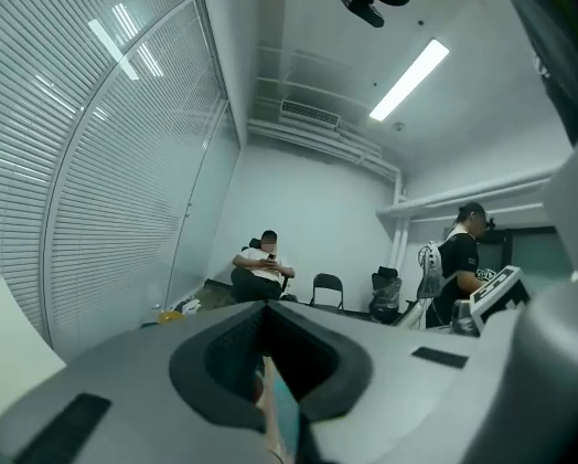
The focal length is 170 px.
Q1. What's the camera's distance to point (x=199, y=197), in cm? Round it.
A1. 143 centimetres

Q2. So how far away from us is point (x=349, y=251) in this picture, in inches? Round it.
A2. 109 inches

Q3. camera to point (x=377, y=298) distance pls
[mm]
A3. 2192 millimetres

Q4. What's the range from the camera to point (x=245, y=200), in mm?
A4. 2444 millimetres

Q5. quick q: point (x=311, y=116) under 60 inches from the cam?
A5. No

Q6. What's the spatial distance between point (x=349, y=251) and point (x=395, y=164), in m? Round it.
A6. 1.82 metres

